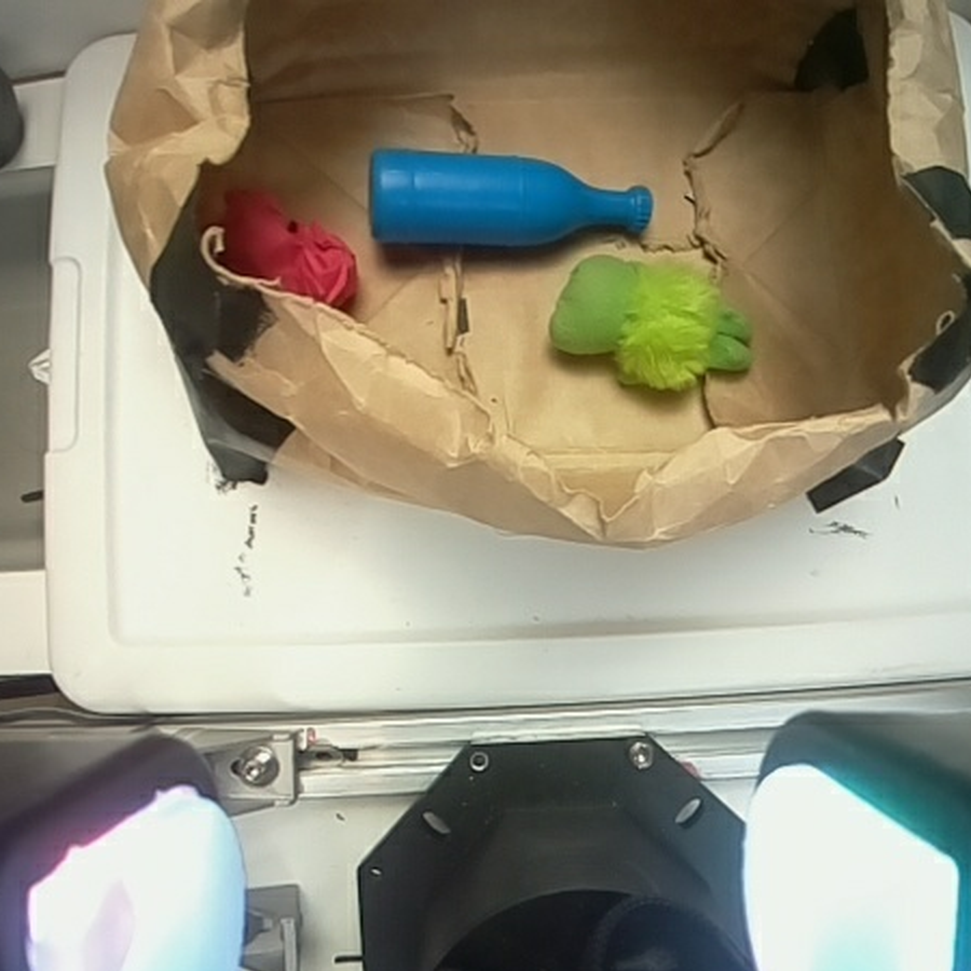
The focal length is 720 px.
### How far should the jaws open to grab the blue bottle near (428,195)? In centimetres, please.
~3.2 centimetres

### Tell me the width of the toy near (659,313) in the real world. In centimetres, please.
~4.5 centimetres

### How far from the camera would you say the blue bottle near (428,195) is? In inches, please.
~10.2 inches

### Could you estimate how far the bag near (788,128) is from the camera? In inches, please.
~11.5 inches

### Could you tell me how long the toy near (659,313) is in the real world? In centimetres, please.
~7.5 centimetres

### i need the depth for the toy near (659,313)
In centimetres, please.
~25.6 centimetres

